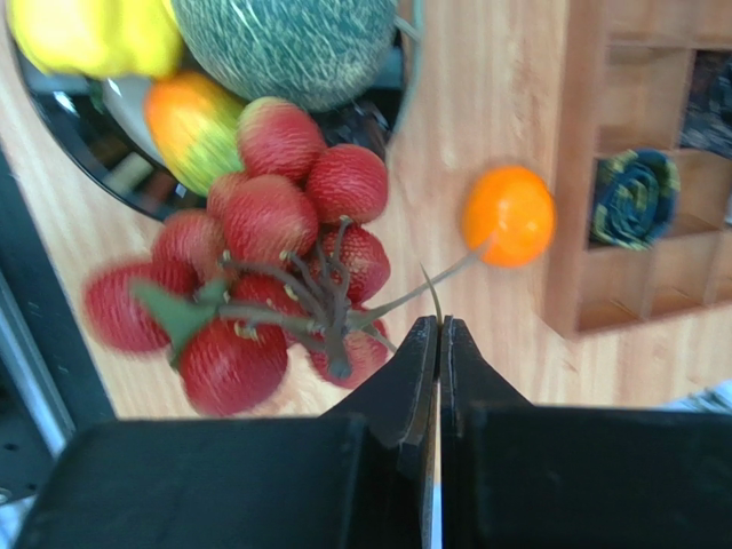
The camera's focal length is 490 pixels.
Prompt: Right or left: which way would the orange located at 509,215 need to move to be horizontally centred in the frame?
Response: Left

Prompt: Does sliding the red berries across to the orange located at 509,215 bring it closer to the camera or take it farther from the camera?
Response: Farther

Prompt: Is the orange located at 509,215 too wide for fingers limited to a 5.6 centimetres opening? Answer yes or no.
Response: Yes

